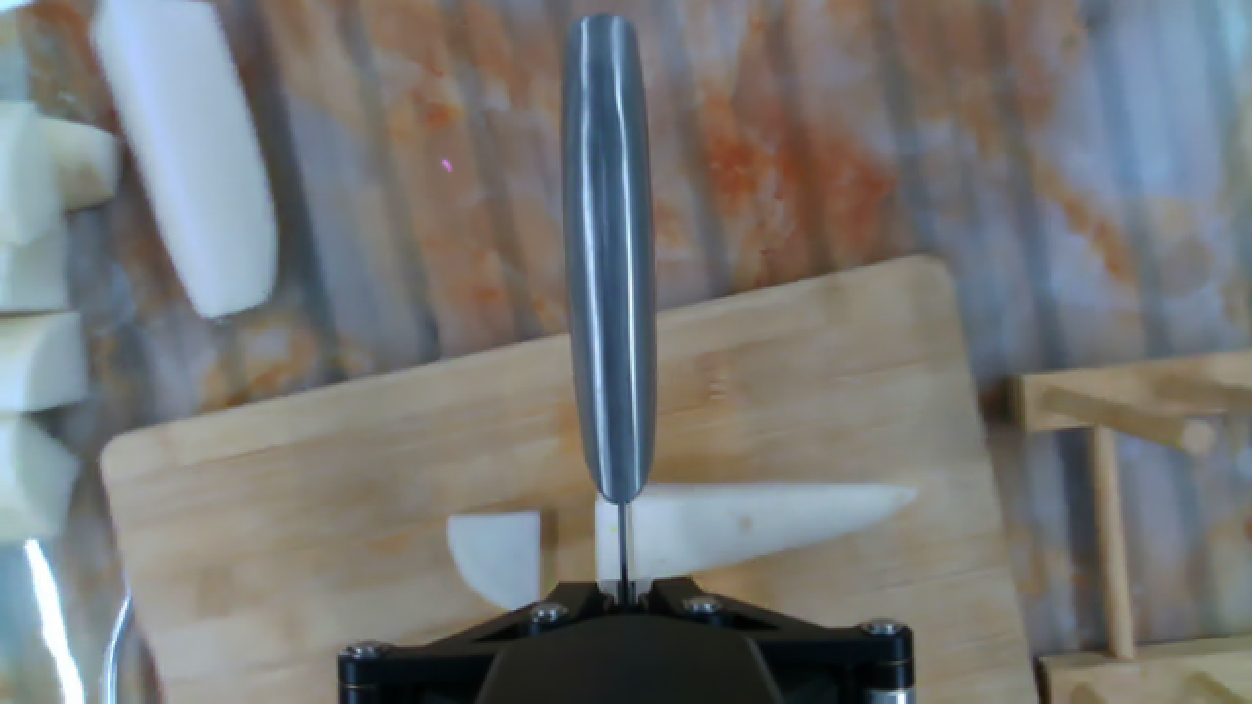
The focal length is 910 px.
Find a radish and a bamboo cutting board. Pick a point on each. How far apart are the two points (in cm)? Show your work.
Radish: at (493, 540), depth ≈ 33.6 cm
Bamboo cutting board: at (284, 497), depth ≈ 35.4 cm
Gap across the image ≈ 8.5 cm
Depth gap = 35.4 − 33.6 = 1.8 cm
Distance = √(gap across the image² + depth gap²) = √(8.5² + 1.8²) = 8.7 cm
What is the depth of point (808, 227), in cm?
35.9
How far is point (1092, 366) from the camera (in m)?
0.35
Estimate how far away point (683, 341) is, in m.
0.34
